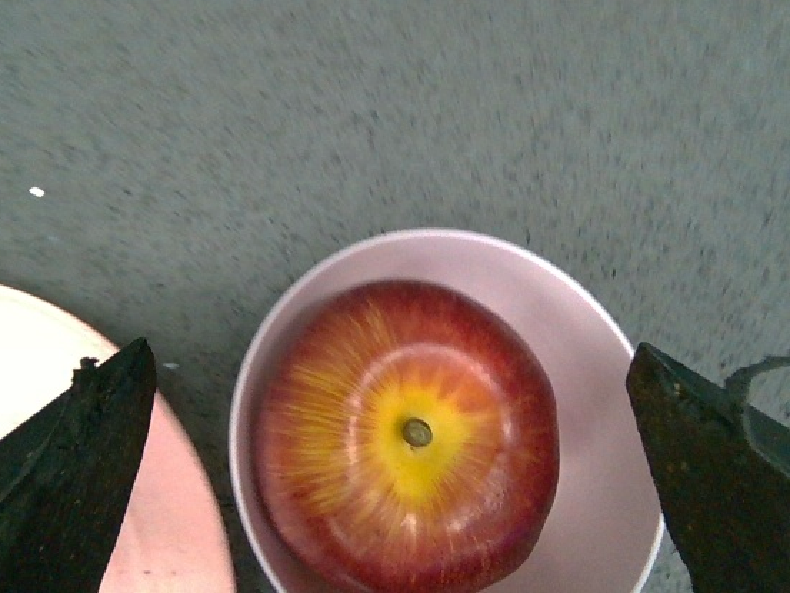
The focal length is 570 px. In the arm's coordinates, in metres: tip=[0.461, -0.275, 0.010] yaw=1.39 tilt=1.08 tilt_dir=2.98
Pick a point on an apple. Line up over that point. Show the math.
Apple: pixel (407, 429)
Spot straight below the gripper: (377, 415)
Offset right in the picture: about 0.008 m
Offset up in the picture: about -0.003 m
Picture right, in the arm's axes = (cos(yaw), sin(yaw)) = (cos(1.39), sin(1.39)) = (0.180, 0.984)
Picture up, in the arm's axes = (-sin(yaw), cos(yaw)) = (-0.984, 0.180)
Move = offset right * picture right + offset up * picture up = 0.008 * (0.180, 0.984) + (-0.003) * (-0.984, 0.180) = (0.004, 0.007) m
Goal = tip + move = (0.461, -0.275) + (0.004, 0.007) = (0.465, -0.268) m
Length of the move = sqrt(0.004^2 + 0.007^2) = 0.008 m
Lined up before the move (within 0.02 m)? 0.008 < 0.02, so yes
